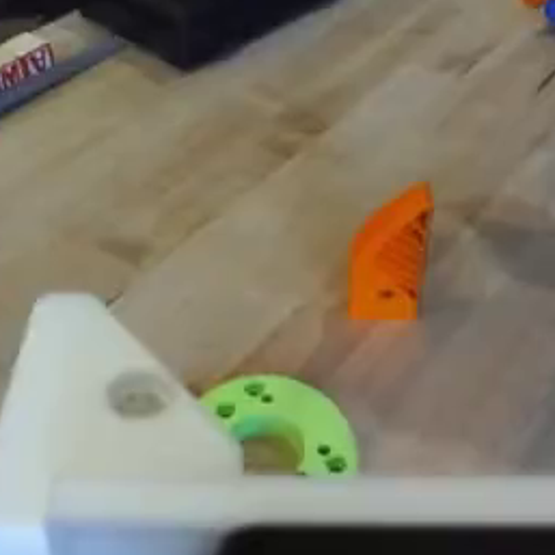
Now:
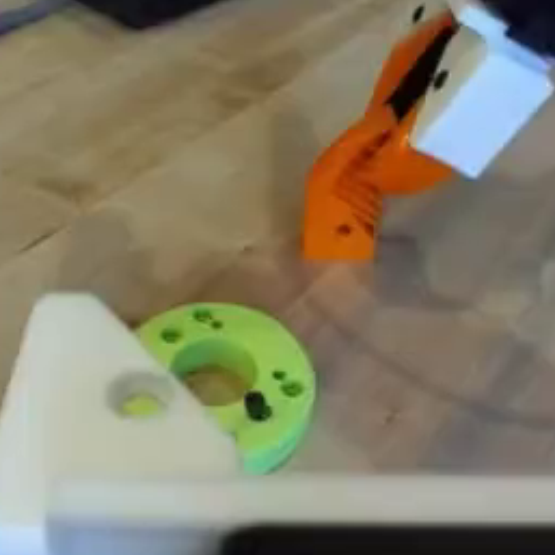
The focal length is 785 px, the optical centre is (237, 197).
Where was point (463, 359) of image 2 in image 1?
[501, 424]
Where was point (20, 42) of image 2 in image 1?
[79, 89]
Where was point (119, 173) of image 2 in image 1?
[175, 231]
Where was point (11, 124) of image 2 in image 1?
[74, 181]
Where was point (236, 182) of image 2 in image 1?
[285, 237]
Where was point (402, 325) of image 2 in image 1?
[443, 388]
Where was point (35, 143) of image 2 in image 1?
[97, 201]
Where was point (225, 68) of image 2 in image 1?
[274, 109]
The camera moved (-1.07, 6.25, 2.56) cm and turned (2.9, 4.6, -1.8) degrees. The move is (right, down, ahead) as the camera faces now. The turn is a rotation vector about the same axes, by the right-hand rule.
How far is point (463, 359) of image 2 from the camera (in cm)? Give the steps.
Match in image 1: (501, 424)
Lens distortion: small
Without the rotation = (501, 424) rotated by (-2.9, -4.6, 1.8) degrees = (428, 469)
Parallax in y = 469 − 359 = 110 px
Pixels from centre = 469 − 197 = 272 px
Depth = (focal length × move down − pixels from centre × move ahead) ÷ parallax = (785 × 6.25 − 272 × 2.56) ÷ 110 = (4906.25 − 696.32) ÷ 110 = 4209.93 ÷ 110 = 38.3 cm
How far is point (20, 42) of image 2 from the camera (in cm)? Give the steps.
Match in image 1: (79, 89)
Lens distortion: small
Without the rotation = (79, 89) rotated by (-2.9, -4.6, 1.8) degrees = (16, 122)
Parallax in y = 122 − 42 = 80 px
Pixels from centre = 122 − 197 = -75 px
Depth = (focal length × move down − pixels from centre × move ahead) ÷ parallax = (785 × 6.25 − (-75) × 2.56) ÷ 80 = (4906.25 − (-192)) ÷ 80 = 5098.25 ÷ 80 = 63.7 cm
